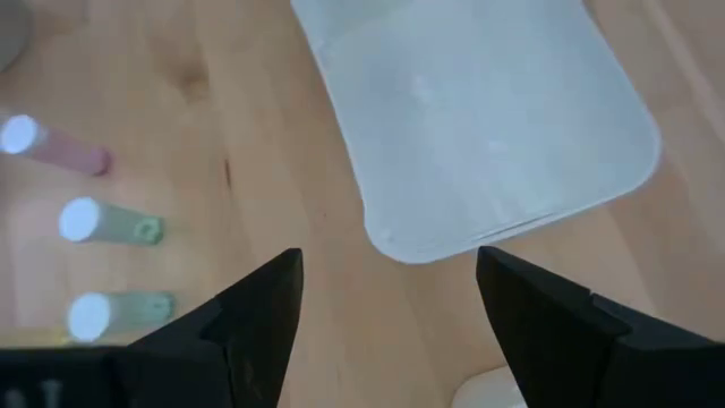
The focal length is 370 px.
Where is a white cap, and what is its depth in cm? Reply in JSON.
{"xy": [79, 221], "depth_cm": 21.4}
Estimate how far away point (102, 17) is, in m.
0.32
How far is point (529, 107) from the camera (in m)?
0.25
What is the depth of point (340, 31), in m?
0.28
